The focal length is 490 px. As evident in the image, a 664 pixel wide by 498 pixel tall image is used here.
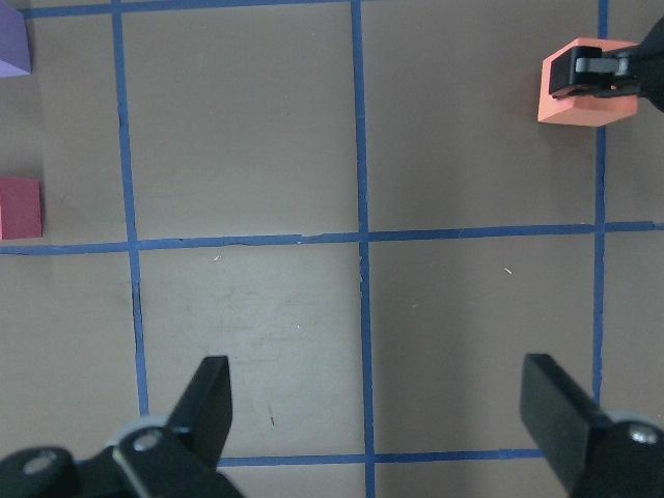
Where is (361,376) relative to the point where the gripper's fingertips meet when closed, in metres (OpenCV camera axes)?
(0.011, 0.097, 0.352)

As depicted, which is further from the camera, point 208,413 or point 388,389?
point 388,389

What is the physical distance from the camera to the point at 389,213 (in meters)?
0.495

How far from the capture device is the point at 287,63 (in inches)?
19.06

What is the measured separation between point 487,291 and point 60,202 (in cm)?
45.0

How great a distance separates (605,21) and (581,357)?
13.27 inches

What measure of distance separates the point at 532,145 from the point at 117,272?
444 millimetres

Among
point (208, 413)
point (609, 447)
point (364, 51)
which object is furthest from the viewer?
point (364, 51)

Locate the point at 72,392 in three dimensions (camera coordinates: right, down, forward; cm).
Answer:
(-28.8, 15.6, 52.0)

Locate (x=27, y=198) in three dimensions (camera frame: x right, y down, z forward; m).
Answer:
(-0.313, -0.049, 0.483)

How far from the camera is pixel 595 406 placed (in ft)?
0.372

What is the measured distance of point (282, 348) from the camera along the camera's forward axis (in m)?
0.510

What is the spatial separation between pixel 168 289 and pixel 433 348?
0.928ft

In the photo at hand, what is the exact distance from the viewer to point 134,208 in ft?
1.644

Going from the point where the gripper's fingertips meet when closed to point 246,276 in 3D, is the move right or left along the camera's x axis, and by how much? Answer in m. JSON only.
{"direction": "left", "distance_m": 0.109}

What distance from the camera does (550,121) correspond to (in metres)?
0.475

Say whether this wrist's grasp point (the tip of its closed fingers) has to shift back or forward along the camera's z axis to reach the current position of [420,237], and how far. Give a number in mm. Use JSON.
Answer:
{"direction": "forward", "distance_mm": 337}

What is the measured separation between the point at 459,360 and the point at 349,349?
0.378ft

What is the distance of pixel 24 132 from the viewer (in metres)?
0.497

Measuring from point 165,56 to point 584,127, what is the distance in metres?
0.425

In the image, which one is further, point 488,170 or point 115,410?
point 115,410

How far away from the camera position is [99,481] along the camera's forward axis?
3.75 inches

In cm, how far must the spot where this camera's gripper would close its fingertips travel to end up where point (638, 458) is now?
8.1

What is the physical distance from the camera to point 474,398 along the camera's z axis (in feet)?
1.673

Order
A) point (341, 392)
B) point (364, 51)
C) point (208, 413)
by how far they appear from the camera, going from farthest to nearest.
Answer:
point (341, 392)
point (364, 51)
point (208, 413)

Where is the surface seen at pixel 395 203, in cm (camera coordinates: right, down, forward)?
(5.6, -4.4, 49.4)

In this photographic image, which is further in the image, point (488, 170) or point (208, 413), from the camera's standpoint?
point (488, 170)
